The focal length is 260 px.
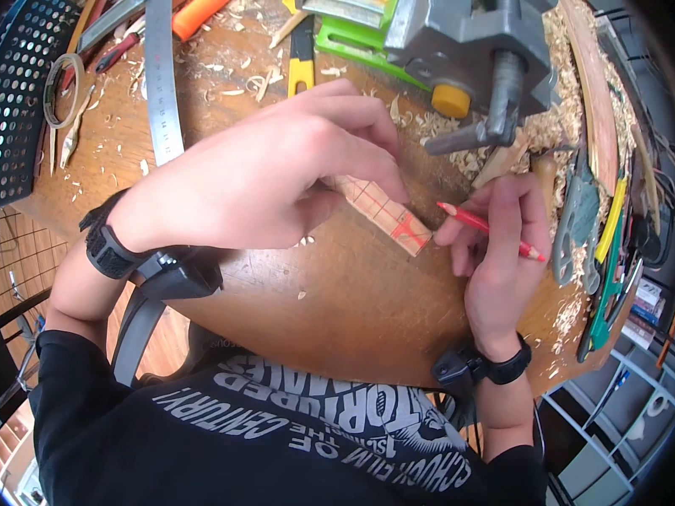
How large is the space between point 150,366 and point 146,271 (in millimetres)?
1473

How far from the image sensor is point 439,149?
18.3cm

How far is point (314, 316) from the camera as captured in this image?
21.0cm

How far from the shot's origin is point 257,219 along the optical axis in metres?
0.11

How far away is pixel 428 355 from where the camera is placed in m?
0.24

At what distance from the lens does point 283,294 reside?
0.20 metres

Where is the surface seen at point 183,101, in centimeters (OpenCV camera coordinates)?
(-11.8, -12.1, 15.1)

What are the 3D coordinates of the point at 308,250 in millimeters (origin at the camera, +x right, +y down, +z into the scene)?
(-21, -2, 195)

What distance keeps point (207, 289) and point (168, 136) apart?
11.4 centimetres

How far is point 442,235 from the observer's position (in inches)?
6.47

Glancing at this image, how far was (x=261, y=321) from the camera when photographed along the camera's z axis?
0.21 metres

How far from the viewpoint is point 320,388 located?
25.6 cm

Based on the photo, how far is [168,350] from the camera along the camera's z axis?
1.05 metres

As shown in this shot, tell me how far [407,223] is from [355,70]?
12.4 cm

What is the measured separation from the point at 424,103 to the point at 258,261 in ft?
0.59

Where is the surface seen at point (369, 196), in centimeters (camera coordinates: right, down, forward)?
(2.3, -3.9, 17.6)

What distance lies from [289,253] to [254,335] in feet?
0.27
